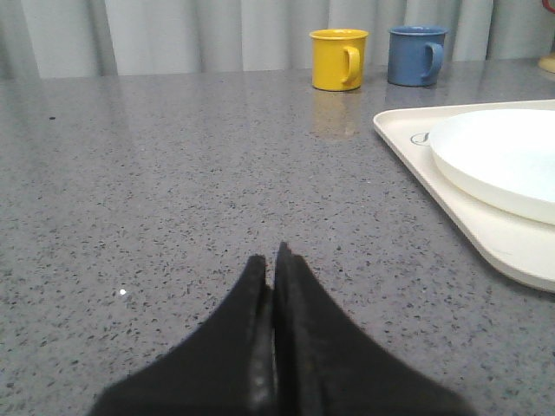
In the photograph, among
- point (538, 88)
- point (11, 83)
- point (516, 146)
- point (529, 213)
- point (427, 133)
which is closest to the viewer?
point (529, 213)

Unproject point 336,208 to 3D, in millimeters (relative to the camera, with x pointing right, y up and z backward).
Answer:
(39, -13, -288)

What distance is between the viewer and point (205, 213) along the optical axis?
28.7cm

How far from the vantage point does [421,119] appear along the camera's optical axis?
0.435 meters

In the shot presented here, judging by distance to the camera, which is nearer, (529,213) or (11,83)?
(529,213)

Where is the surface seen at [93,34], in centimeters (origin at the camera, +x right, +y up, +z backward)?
(-28.3, 23.7, -65.7)

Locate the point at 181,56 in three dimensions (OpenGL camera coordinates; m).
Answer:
(-0.151, 0.206, -0.667)

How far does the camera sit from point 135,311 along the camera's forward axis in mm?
206

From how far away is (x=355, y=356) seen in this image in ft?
0.228

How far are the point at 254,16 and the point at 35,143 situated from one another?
0.378 m

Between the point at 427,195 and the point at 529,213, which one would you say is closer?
the point at 529,213

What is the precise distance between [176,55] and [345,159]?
41.5 cm

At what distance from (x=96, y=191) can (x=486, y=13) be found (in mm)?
646

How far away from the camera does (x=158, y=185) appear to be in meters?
0.328

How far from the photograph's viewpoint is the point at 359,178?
0.329 meters

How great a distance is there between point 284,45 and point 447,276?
53.2cm

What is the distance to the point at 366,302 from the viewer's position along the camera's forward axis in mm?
207

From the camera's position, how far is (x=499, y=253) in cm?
23.8

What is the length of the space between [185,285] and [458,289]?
0.139 meters

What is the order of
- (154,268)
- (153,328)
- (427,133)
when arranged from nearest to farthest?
(153,328) → (154,268) → (427,133)

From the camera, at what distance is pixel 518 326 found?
0.191m

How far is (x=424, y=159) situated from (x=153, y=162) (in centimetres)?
22.9

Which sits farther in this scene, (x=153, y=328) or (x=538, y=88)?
(x=538, y=88)
